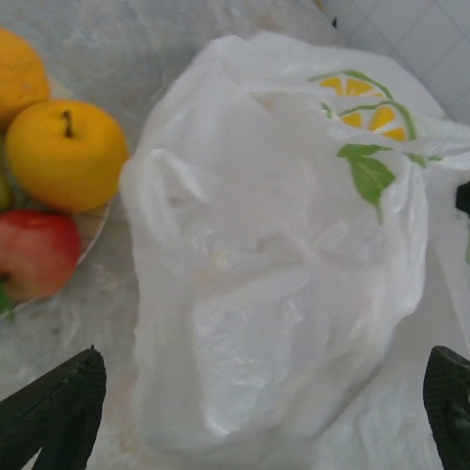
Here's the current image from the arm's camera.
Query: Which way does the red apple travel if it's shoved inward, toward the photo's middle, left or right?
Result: Right.
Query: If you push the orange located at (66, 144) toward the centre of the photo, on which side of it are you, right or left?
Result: Left.
